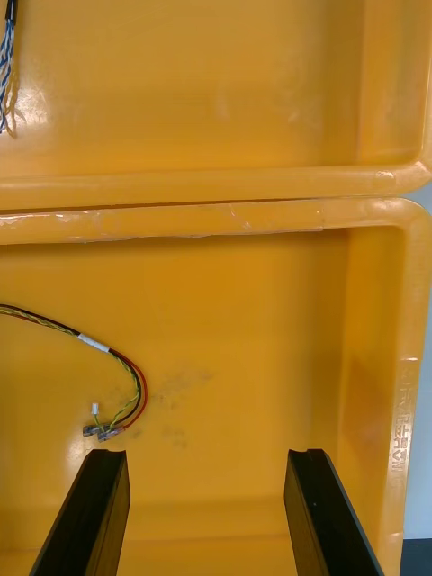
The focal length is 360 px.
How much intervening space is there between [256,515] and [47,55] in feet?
1.248

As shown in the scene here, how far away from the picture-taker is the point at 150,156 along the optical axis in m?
0.233

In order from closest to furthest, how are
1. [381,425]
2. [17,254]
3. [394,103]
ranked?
[394,103] < [381,425] < [17,254]

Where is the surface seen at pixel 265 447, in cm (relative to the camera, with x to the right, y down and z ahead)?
(4.7, 13.1, 29.0)

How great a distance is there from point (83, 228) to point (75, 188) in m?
0.020

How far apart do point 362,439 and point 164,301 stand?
0.170 m

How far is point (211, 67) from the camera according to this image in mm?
222

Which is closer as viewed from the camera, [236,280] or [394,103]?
[394,103]

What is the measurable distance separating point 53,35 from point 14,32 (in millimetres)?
23

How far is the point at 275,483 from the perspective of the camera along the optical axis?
29.9cm

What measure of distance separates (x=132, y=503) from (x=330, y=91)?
0.348 meters

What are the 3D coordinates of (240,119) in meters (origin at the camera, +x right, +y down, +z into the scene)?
(0.021, -0.109, 0.229)

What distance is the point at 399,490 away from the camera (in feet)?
0.733

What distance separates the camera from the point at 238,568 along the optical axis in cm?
29.5

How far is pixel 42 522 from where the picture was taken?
0.987 ft

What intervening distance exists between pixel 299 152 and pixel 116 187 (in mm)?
128

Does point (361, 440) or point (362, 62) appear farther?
point (361, 440)

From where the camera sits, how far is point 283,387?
0.909 ft

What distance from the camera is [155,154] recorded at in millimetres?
233

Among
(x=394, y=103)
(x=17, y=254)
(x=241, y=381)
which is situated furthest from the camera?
(x=241, y=381)

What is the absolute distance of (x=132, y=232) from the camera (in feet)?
0.594

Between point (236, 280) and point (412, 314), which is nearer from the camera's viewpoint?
point (412, 314)

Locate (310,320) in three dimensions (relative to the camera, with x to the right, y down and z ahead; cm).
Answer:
(7.6, 2.5, 26.4)
